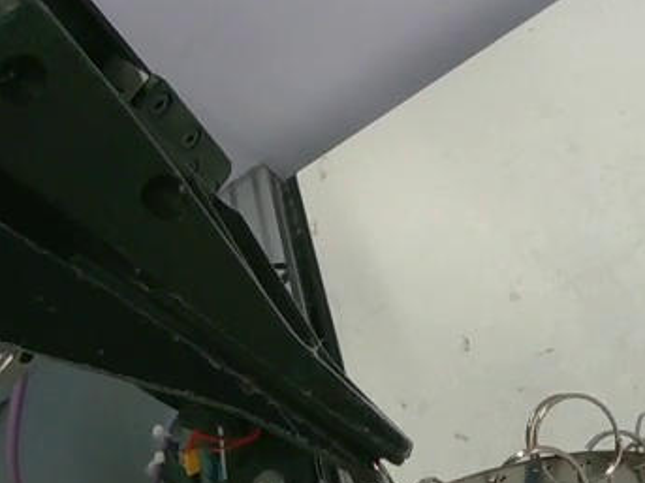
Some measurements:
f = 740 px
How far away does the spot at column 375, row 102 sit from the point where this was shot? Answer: The spot at column 375, row 102 has a depth from the camera of 29.4 in.
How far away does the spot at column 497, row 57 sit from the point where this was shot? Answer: The spot at column 497, row 57 has a depth from the camera of 26.7 in.
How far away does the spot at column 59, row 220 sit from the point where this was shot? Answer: The spot at column 59, row 220 has a depth from the camera of 4.7 in.
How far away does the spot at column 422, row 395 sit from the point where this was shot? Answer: The spot at column 422, row 395 has a depth from the camera of 19.8 in.
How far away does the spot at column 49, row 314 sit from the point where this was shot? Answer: The spot at column 49, row 314 has a depth from the camera of 4.7 in.
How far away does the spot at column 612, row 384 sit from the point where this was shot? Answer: The spot at column 612, row 384 has a depth from the camera of 16.7 in.
